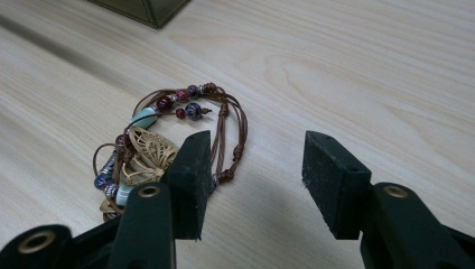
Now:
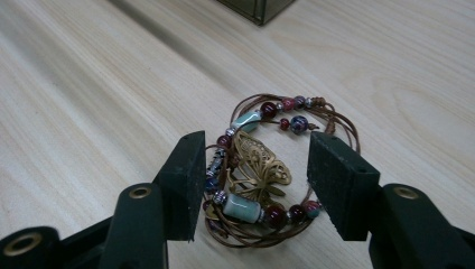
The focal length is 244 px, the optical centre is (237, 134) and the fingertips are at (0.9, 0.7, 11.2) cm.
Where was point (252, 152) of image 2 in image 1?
[149, 144]
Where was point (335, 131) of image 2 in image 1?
[229, 111]
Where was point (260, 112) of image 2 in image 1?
[155, 107]
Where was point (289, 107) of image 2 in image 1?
[182, 97]
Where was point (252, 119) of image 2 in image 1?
[144, 114]
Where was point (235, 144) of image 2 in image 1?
[131, 140]
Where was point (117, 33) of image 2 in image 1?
[16, 58]
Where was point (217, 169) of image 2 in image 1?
[112, 166]
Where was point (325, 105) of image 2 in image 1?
[217, 89]
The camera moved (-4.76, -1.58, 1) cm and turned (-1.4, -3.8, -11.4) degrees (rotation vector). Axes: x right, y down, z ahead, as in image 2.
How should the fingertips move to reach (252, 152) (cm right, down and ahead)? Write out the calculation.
In image 1: (149, 144)
Lens distortion: small
Without the rotation = (149, 144) rotated by (1.4, 3.8, 11.4) degrees = (167, 122)
Shift in x = 167 - 252 = -85 px
Pixels from centre = 167 - 237 = -70 px
Depth = (focal length × move right - pixels from centre × move ahead) / shift = (244 × (-4.76) - (-70) × 1) / (-85) = (-1161.44 - (-70)) / (-85) = -1091.44 / (-85) = 12.8 cm
Right of the camera = (x - centre x) × depth / focal length = (252 - 237) × 12.8 / 244 = 0.8 cm
Down from the camera = (y - centre y) × depth / focal length = (152 - 134) × 12.8 / 244 = 0.9 cm
From the fingertips = (right, down, depth) - fingertips = (0.8, 0.9, 12.8) - (0.9, 0.7, 11.2) = (-0.1, 0.2, 1.6) cm
Is that point where the fingertips would close? maybe
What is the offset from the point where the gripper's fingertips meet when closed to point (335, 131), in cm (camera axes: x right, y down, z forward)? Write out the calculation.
In image 1: (229, 111)
Lens distortion: small
Without the rotation = (229, 111) rotated by (1.4, 3.8, 11.4) degrees = (250, 105)
Shift in x = 250 - 335 = -85 px
Pixels from centre = 250 - 237 = 13 px
Depth = (focal length × move right - pixels from centre × move ahead) / shift = (244 × (-4.76) - 13 × 1) / (-85) = (-1161.44 - 13) / (-85) = -1174.44 / (-85) = 13.8 cm
Right of the camera = (x - centre x) × depth / focal length = (335 - 237) × 13.8 / 244 = 5.5 cm
Down from the camera = (y - centre y) × depth / focal length = (131 - 134) × 13.8 / 244 = -0.2 cm
From the fingertips = (right, down, depth) - fingertips = (5.5, -0.2, 13.8) - (0.9, 0.7, 11.2) = (4.6, -0.9, 2.6) cm
Is that point where the fingertips would close? no
